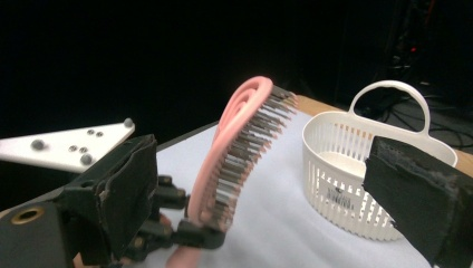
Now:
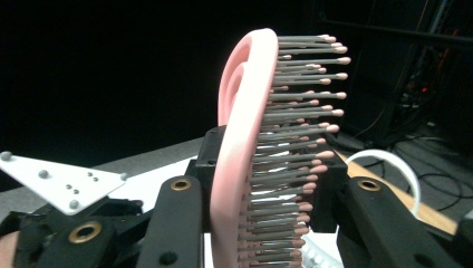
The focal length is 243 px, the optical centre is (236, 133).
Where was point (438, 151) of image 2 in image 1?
[435, 107]
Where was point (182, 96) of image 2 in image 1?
[177, 88]
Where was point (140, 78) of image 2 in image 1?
[132, 75]
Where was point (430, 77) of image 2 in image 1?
[417, 36]
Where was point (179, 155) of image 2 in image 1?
hidden
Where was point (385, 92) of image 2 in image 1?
[376, 55]
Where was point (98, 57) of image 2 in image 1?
[89, 59]
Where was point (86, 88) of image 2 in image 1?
[81, 92]
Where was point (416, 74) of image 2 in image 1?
[404, 35]
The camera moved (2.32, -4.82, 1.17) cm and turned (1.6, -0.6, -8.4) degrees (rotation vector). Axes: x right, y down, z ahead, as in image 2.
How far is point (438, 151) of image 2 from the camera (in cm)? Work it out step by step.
Match in image 1: (435, 107)
Lens distortion: small
With the camera's turn undone = (435, 107) rotated by (-1.6, 0.6, 8.4) degrees = (440, 143)
Shift in y = 143 - 151 = -8 px, too small to triangulate
Depth ≈ 162.4 cm
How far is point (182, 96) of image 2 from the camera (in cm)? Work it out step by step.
Match in image 1: (177, 88)
Lens distortion: small
With the camera's turn undone = (177, 88) rotated by (-1.6, 0.6, 8.4) degrees = (187, 87)
Shift in y = 87 - 96 = -9 px, too small to triangulate
Depth ≈ 131.6 cm
